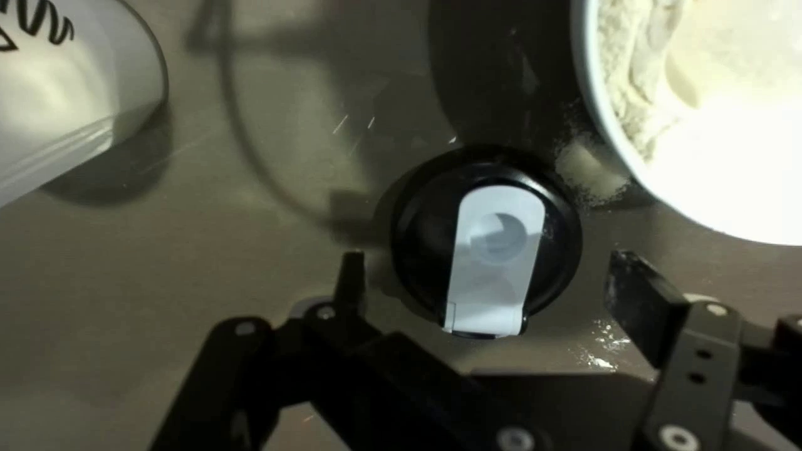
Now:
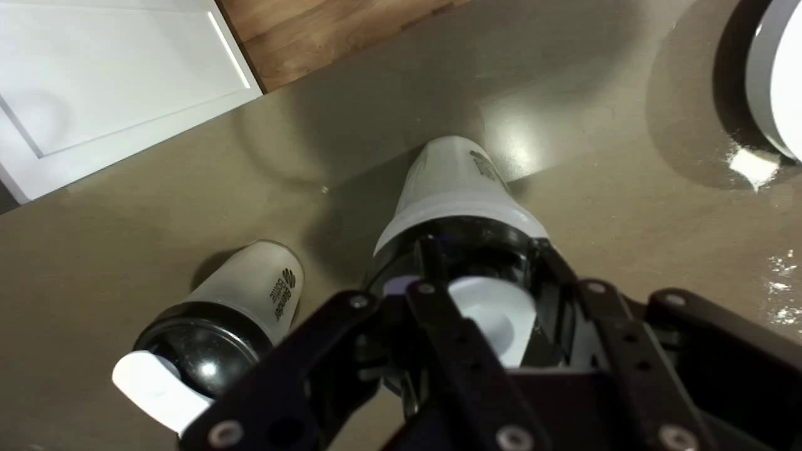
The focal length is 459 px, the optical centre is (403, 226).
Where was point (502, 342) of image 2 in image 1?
moved
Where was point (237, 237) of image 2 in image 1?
out of view
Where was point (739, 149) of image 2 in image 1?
[571, 137]
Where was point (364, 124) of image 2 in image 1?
out of view
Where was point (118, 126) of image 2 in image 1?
out of view
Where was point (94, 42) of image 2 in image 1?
out of view
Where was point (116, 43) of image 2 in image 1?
out of view
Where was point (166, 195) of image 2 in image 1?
out of view
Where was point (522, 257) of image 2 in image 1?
moved
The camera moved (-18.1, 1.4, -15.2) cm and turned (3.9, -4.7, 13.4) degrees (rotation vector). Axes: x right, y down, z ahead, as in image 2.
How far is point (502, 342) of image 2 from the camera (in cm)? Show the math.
Same point in image 1: it moved, so can't triangulate
Depth ≈ 16.8 cm
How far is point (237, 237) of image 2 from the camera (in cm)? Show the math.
Same point in image 1: out of view, so can't triangulate
Depth ≈ 42.3 cm
